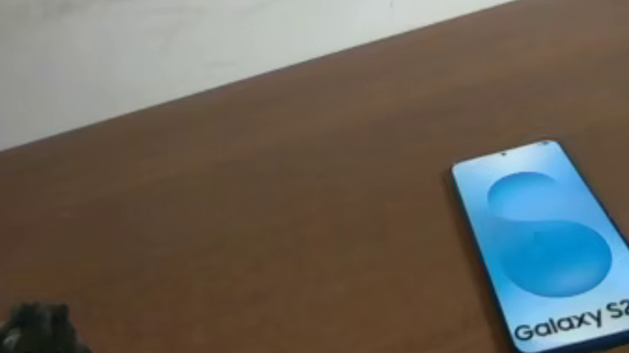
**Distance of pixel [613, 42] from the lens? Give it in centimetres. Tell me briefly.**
Approximately 49.3 cm.

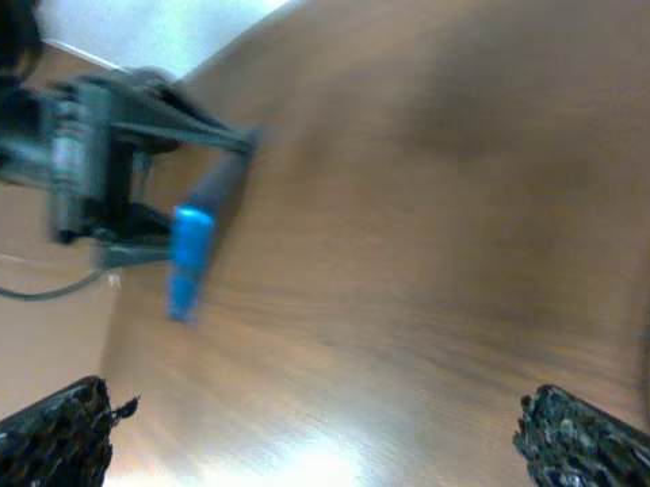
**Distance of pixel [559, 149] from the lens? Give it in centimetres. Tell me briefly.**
Approximately 26.3 cm.

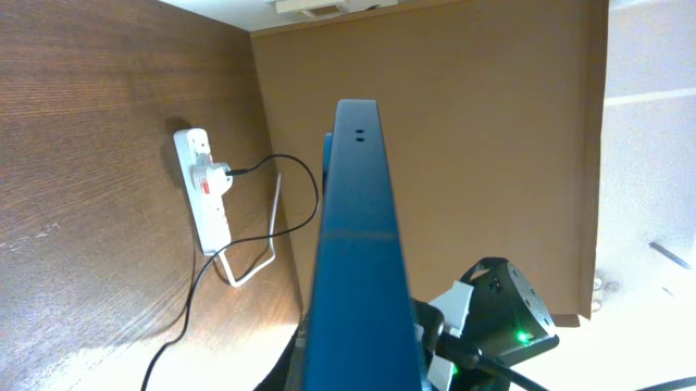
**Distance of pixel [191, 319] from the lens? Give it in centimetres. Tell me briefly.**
Approximately 53.3 cm.

